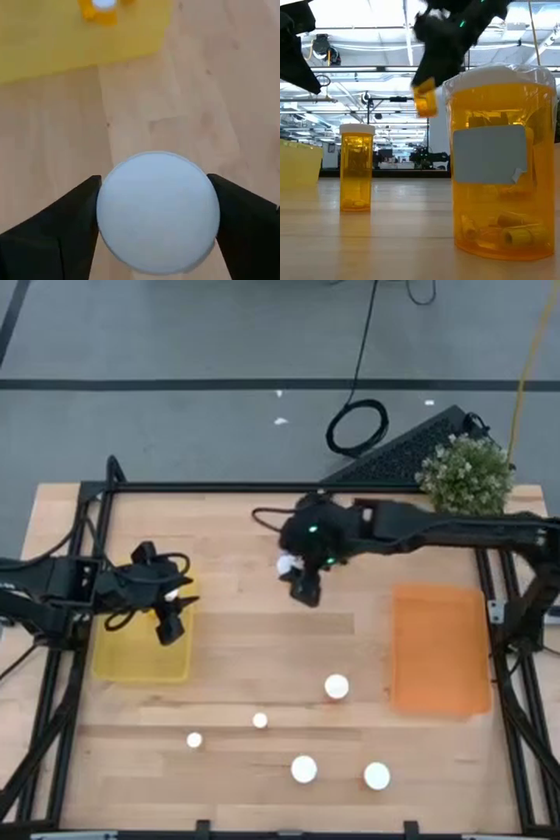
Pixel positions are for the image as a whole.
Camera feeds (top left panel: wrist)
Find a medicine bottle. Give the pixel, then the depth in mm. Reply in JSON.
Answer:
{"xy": [158, 212], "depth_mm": 88}

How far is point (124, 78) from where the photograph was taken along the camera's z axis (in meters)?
0.32

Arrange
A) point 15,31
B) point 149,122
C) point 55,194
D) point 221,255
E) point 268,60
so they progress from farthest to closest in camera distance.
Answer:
1. point 15,31
2. point 268,60
3. point 149,122
4. point 55,194
5. point 221,255

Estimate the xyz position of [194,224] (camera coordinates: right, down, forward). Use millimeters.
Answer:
(19, 29, 87)

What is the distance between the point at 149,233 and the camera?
0.09 meters

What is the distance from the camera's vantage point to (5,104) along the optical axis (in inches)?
12.26

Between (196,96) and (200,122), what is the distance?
1.36 inches

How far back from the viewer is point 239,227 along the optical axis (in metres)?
0.08

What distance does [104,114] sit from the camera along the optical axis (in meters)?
0.30

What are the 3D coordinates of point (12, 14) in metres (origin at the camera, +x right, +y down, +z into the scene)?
(-0.187, -0.184, 0.358)

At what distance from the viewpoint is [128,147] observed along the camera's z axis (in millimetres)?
287

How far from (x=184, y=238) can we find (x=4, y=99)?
1.016 ft

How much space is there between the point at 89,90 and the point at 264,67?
218 mm

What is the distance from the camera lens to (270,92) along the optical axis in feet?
0.99

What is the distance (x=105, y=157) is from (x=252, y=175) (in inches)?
6.25

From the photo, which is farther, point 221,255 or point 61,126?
point 61,126

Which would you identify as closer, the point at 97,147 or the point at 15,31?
the point at 97,147

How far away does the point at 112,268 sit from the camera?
0.808 feet
